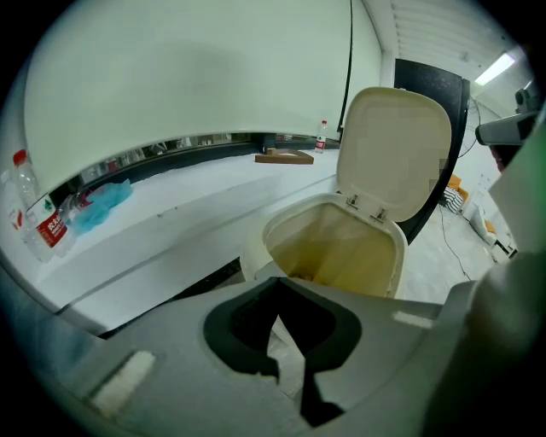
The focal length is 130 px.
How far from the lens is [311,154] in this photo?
72.9cm

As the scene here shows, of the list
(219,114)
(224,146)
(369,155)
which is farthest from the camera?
(224,146)

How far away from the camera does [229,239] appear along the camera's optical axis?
38.6cm

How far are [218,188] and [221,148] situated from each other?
303 millimetres

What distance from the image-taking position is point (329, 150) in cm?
102.3

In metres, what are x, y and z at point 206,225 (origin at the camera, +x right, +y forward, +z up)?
(-0.166, 0.296, -0.019)

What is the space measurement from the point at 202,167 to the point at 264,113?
1.088 feet

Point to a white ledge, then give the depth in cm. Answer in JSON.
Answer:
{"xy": [200, 195], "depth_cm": 26.4}

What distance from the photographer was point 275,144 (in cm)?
66.3

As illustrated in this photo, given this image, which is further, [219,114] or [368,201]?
[219,114]

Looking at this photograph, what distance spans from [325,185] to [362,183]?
21.69 inches

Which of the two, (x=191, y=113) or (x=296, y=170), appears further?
(x=296, y=170)

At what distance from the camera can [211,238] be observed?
0.330 m

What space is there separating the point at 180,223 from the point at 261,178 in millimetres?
239

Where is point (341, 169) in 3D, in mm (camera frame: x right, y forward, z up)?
(143, 243, 102)

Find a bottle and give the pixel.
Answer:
[44, 224]

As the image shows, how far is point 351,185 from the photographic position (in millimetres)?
248

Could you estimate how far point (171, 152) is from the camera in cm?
37.6

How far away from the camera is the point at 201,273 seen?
364 mm
